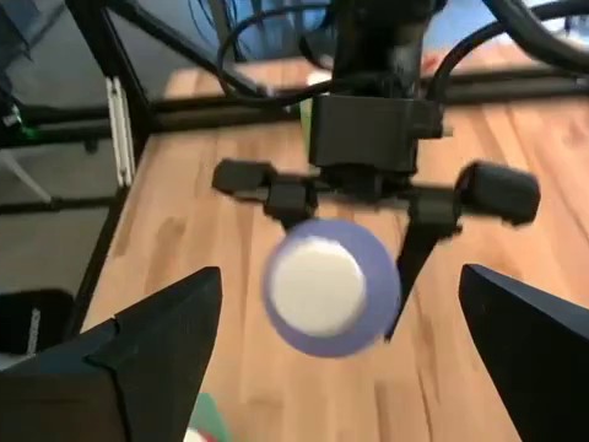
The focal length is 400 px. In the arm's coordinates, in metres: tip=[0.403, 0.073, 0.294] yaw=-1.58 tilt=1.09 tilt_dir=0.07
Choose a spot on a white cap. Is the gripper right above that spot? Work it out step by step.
White cap: at (317, 280)
Going straight down, the gripper lands at: (352, 289)
Offset right in the picture ≈ -0.010 m
Offset up in the picture ≈ 0.004 m
Picture right, in the arm's axes = (cos(yaw), sin(yaw)) = (cos(-1.58), sin(-1.58)) = (-0.009, -1.000)
Picture up, in the arm's axes = (-sin(yaw), cos(yaw)) = (1.000, -0.009)
Move = offset right × picture right + offset up × picture up = -0.010 × (-0.009, -1.000) + 0.004 × (1.000, -0.009) = (0.004, 0.010) m
Target = tip + move = (0.403, 0.073) + (0.004, 0.010) = (0.407, 0.083) m
Length of the move = √(0.004² + 0.010²) = 0.011 m
Lined up (within 0.02 m)? 0.011 < 0.02, so yes
